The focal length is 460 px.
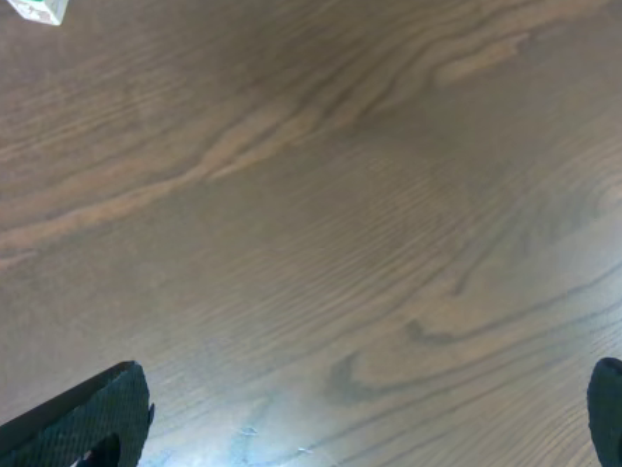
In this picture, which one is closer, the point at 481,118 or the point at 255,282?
the point at 255,282

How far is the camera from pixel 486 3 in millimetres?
435

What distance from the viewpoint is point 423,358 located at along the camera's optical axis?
0.380m

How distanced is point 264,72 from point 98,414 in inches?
14.40

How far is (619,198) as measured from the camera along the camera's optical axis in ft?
1.361

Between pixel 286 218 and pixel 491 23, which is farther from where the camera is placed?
pixel 491 23

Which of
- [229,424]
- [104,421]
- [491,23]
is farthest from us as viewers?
[491,23]

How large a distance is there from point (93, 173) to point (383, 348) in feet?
0.903

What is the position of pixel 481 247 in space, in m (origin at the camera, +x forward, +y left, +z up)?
(0.397, -0.154, -0.013)

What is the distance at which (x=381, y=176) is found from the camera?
1.314 feet

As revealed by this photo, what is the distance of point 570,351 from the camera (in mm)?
389

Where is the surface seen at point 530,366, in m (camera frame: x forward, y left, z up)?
(0.385, -0.195, -0.118)

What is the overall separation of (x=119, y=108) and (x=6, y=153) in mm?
91

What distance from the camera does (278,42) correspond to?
1.351 feet

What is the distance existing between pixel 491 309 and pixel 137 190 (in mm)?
316

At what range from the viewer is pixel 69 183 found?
381mm

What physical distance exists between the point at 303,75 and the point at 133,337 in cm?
26.0

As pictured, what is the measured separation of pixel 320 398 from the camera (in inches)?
14.54

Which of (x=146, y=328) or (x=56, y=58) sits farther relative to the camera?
(x=56, y=58)

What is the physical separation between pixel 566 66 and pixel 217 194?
0.364m

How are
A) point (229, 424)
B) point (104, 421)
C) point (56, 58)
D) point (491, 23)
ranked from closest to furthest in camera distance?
point (104, 421), point (229, 424), point (56, 58), point (491, 23)

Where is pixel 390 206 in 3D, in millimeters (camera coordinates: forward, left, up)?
(397, -70, 23)

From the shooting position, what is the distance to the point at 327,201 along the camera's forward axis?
0.394m
